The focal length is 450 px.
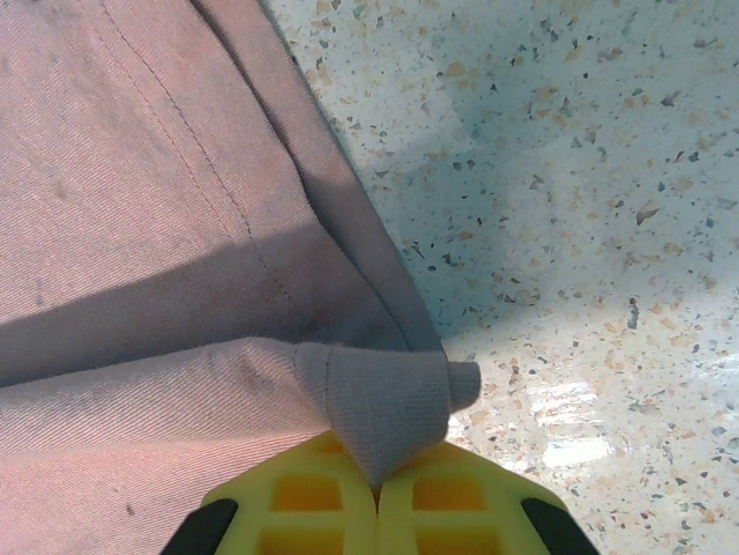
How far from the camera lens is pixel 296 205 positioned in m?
0.116

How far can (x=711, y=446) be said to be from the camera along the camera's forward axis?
4.48 inches

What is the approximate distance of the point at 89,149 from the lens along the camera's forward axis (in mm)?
123

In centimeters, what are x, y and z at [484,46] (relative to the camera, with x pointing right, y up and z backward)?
(2.6, 5.4, -10.4)

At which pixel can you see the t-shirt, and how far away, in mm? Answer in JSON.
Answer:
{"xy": [140, 230], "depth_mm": 125}

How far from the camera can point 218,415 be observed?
0.360 feet

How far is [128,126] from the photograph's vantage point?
4.73 inches

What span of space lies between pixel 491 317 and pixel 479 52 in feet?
0.209

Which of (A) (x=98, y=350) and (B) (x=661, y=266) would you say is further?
(A) (x=98, y=350)

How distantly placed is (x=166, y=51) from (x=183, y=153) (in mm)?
26

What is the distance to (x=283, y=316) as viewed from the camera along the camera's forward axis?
122 mm

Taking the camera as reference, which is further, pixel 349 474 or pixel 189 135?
pixel 189 135

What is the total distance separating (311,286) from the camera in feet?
0.390

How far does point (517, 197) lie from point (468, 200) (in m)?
0.012

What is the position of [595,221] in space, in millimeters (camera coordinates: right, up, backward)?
(54, 15, -108)

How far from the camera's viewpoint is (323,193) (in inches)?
4.58

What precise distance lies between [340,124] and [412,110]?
0.060 feet
